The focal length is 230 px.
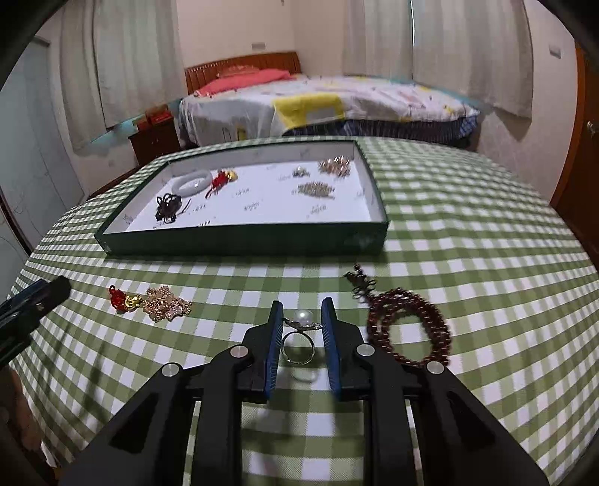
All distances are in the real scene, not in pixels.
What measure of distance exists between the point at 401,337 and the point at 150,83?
8.550 feet

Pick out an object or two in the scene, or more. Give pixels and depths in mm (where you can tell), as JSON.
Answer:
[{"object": "dark red bead bracelet", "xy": [408, 325]}, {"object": "red-gold charm", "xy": [121, 299], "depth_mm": 161}, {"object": "white bangle", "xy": [193, 181]}, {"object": "green tray", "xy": [243, 243], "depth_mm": 186}, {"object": "silver pearl ring", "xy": [301, 317]}, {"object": "gold brooch", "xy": [167, 303], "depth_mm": 161}]

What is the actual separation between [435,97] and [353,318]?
1.433 meters

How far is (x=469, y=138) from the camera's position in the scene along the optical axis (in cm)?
112.5

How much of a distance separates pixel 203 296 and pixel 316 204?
0.148m

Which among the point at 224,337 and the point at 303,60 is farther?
the point at 303,60

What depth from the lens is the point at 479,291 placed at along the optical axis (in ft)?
0.482

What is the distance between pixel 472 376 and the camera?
0.102 metres

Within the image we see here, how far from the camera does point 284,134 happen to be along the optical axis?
50.5cm

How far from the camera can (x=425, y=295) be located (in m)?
0.154

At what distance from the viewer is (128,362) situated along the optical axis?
0.125 metres

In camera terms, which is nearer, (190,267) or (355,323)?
(355,323)

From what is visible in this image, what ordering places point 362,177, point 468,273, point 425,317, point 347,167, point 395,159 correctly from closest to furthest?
point 425,317, point 468,273, point 362,177, point 347,167, point 395,159

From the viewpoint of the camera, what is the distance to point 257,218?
238 millimetres

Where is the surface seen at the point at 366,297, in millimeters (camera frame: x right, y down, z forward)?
(45, 33, 157)

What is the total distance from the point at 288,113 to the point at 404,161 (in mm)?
332

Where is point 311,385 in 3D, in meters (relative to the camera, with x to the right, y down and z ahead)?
(0.006, 0.079, 0.117)

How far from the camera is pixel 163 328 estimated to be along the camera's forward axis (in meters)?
0.149
